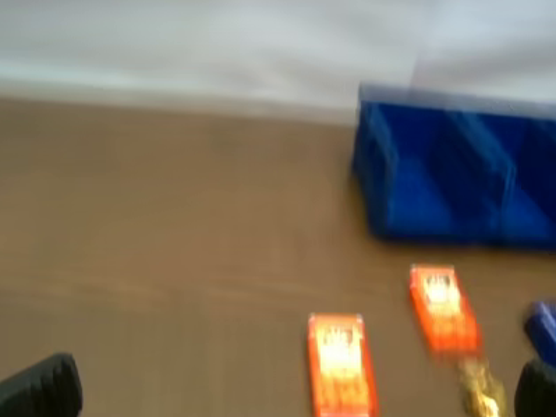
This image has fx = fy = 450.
How far is the spot at 268,13 from me, looking through this camera?
A. 366 mm
B. 255 mm
C. 525 mm
-> C. 525 mm
the depth at the spot at 421,378?
A. 144 mm
B. 282 mm
C. 552 mm
D. 1082 mm
-> B. 282 mm
Compute the depth of the spot at 294,278 in camera coordinates.
A. 719 mm
B. 340 mm
-> B. 340 mm
i need the depth for the spot at 470,92
A. 587 mm
B. 992 mm
C. 1676 mm
-> A. 587 mm
Straight-line distance, the spot at 294,278 to the spot at 470,92?
A. 1195 mm
B. 400 mm
C. 691 mm
D. 2067 mm
-> B. 400 mm
Could you check which is nearer to the camera, the spot at 252,321 or the spot at 172,101?
A. the spot at 172,101
B. the spot at 252,321
-> B. the spot at 252,321
